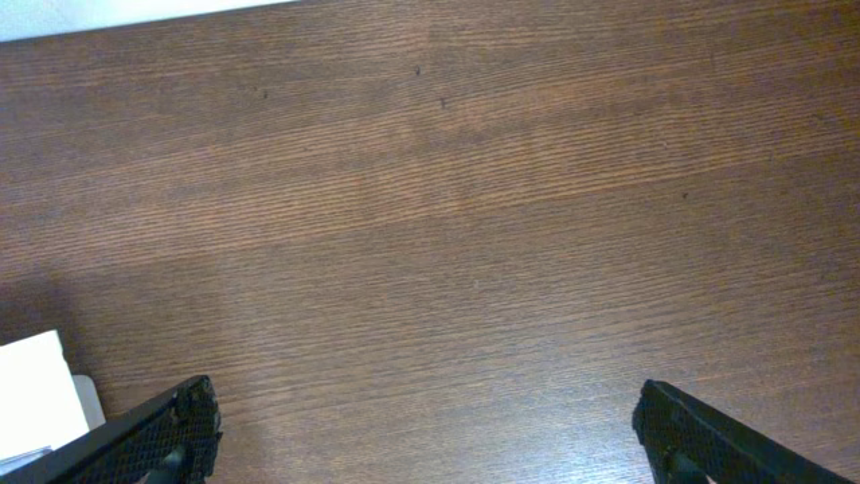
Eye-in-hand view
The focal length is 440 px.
What is the depth gap between the gripper fingertips and the tray at (34, 391), along the approach direction only, in centimetres? about 11.2 cm
Does the end effector need a leftward or rightward shift to align with the tray at (34, 391)? left
